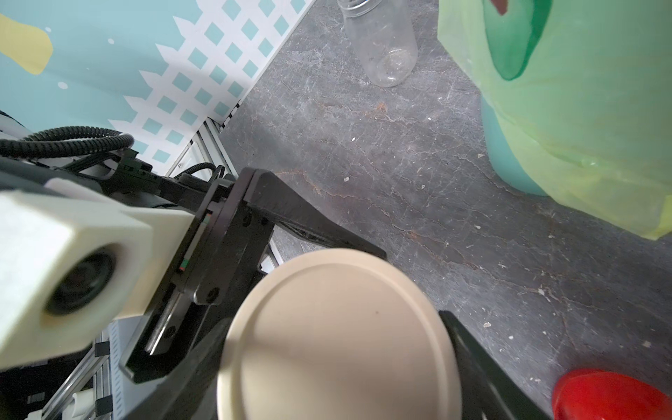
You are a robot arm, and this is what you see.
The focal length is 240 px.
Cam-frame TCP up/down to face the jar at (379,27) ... Up
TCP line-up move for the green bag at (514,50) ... Right: 0.07 m, up: 0.10 m
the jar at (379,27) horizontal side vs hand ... Right
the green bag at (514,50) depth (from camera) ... 0.09 m
